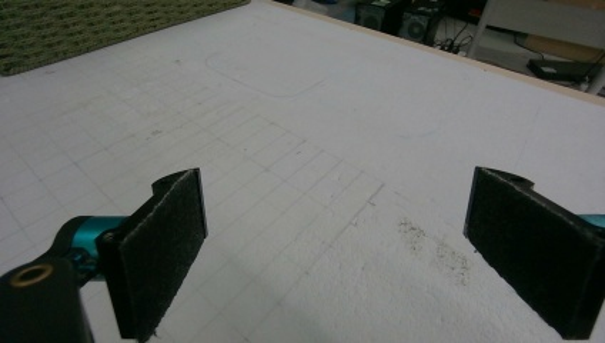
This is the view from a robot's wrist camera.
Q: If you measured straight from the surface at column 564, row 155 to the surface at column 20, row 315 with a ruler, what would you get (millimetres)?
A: roughly 352 millimetres
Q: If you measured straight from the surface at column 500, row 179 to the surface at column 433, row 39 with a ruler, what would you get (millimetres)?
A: roughly 1920 millimetres
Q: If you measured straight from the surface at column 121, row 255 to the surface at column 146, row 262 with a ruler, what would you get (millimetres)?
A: roughly 9 millimetres
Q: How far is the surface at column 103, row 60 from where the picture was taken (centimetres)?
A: The surface at column 103, row 60 sits about 37.2 centimetres away.
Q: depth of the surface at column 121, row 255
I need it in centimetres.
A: I'd estimate 6.0 centimetres.
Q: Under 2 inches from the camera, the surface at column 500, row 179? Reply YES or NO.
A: NO
